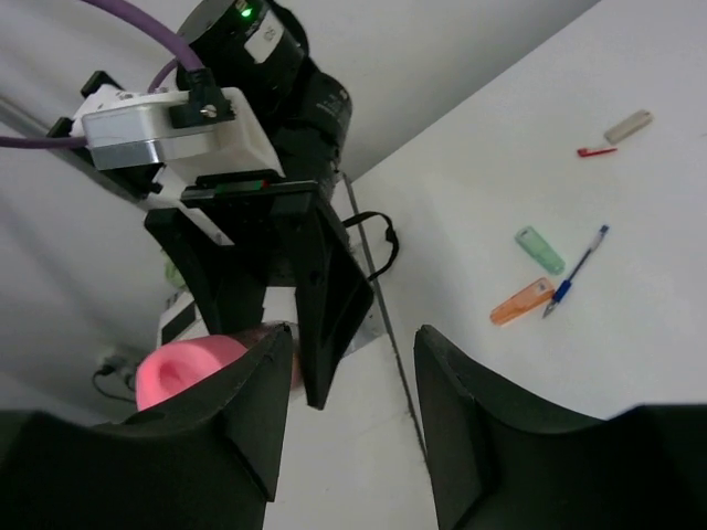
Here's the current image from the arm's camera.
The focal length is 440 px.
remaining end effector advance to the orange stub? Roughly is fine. approx. 24 cm
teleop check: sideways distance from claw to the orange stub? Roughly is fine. 20 cm to the right
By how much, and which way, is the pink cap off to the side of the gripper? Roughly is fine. 7 cm to the left
